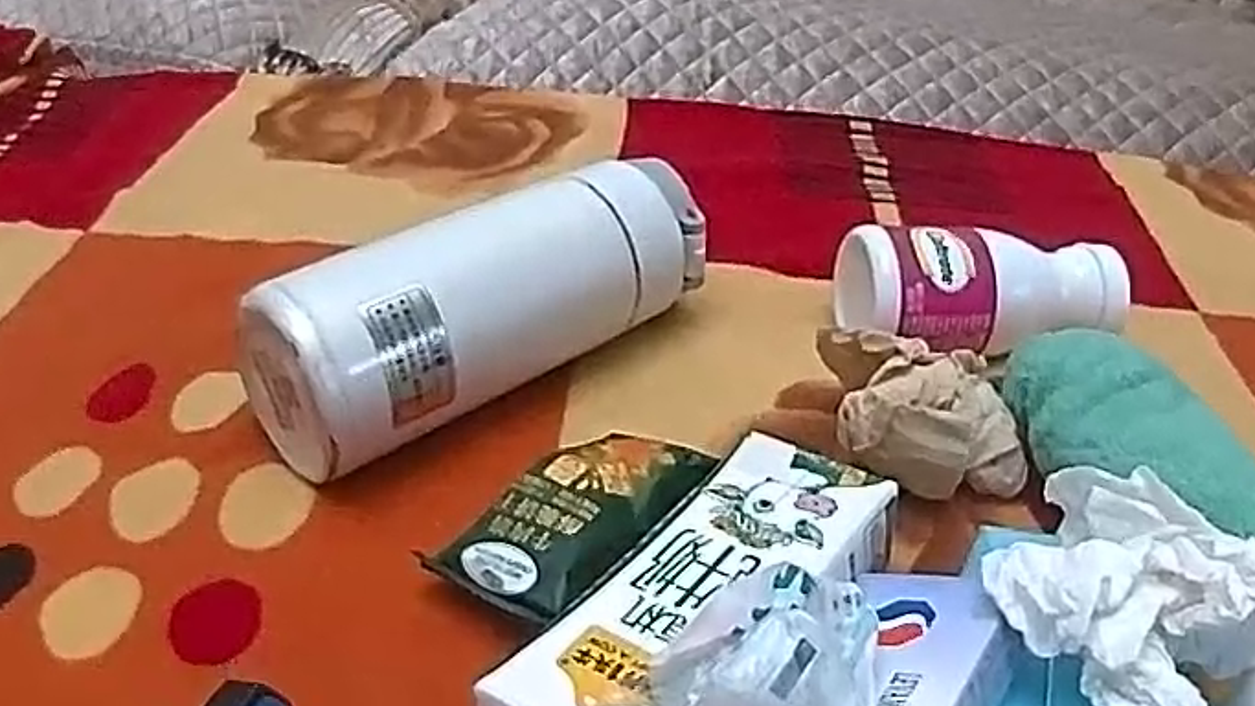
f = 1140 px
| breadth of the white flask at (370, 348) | 5.9 centimeters |
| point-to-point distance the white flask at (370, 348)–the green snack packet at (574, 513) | 7.8 centimeters |
